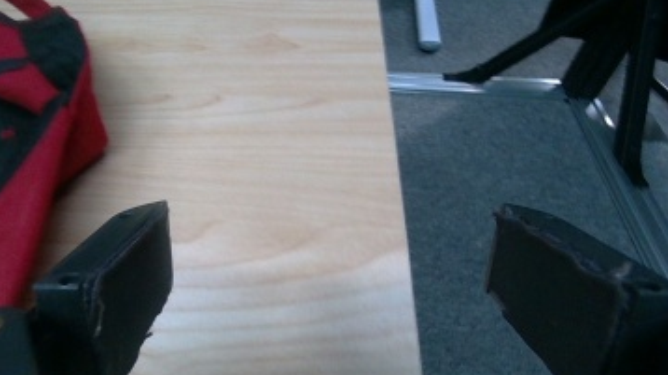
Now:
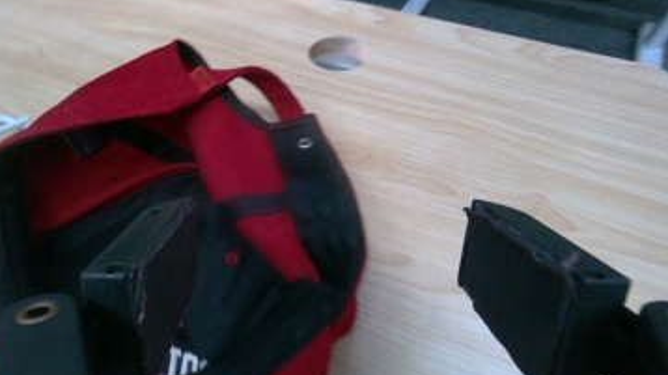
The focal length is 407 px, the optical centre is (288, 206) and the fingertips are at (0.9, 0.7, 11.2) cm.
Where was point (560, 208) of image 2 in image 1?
[287, 37]
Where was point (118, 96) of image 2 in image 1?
out of view
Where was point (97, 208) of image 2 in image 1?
out of view
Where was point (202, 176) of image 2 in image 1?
out of view
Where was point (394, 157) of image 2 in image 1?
[154, 38]
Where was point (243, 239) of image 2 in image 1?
[0, 98]
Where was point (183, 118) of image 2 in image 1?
out of view
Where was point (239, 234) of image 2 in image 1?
out of view
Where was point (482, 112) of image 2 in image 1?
out of view
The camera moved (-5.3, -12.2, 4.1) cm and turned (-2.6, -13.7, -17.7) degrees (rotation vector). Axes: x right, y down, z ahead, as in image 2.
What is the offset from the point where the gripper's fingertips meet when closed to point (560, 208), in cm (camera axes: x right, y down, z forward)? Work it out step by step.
Match in image 1: (287, 37)
Lens distortion: small
Without the rotation = (287, 37) rotated by (2.6, 13.7, 17.7) degrees = (444, 31)
Parallax in y = 31 - 208 = -177 px
Pixels from centre = 31 - 206 = -175 px
Depth = (focal length * move down - pixels from centre * move ahead) / parallax = (407 * (-12.2) - (-175) * 4.1) / (-177) = (-4965.4 - (-717.5)) / (-177) = -4247.9 / (-177) = 24.0 cm
Right of the camera ≈ 16.2 cm
Down from the camera ≈ 0.1 cm
Offset = (right, down, depth) - fingertips = (16.2, 0.1, 24.0) - (0.9, 0.7, 11.2) = (15.3, -0.6, 12.8) cm
Between the fingers? no
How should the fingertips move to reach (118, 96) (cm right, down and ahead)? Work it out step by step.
Match in image 1: out of view, so can't triangulate
Depth ≈ 22.9 cm
Right of the camera = (x - centre x) * depth / focal length = (118 - 288) * 22.9 / 407 = -9.6 cm
Down from the camera = (y - centre y) * depth / focal length = (96 - 206) * 22.9 / 407 = -6.2 cm
Offset = (right, down, depth) - fingertips = (-9.6, -6.2, 22.9) - (0.9, 0.7, 11.2) = (-10.5, -6.9, 11.7) cm
Between the fingers? no
